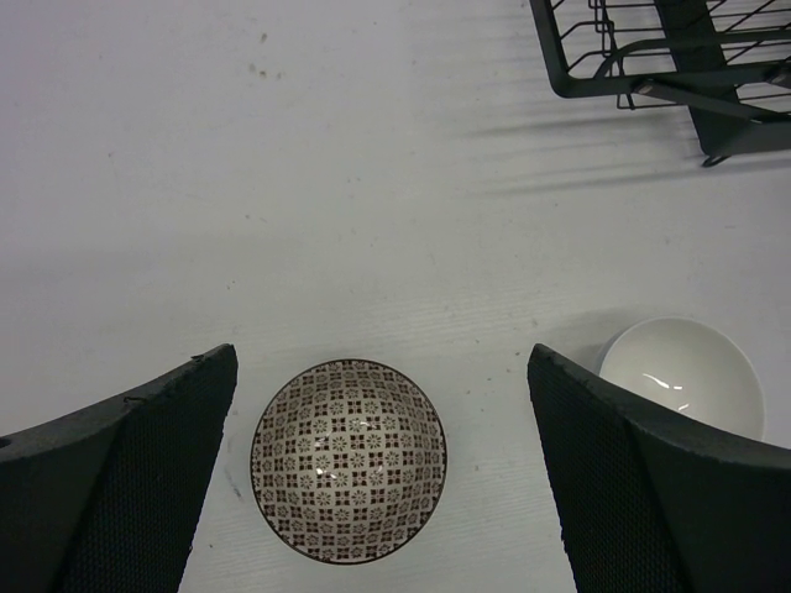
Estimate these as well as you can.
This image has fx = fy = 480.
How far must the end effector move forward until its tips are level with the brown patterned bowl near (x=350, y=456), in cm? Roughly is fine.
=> Around 6 centimetres to go.
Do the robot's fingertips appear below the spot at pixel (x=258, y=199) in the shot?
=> Yes.
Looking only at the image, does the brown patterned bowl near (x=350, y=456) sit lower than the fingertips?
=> Yes.
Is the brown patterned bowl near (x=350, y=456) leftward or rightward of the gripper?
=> For the brown patterned bowl near (x=350, y=456), it's left.
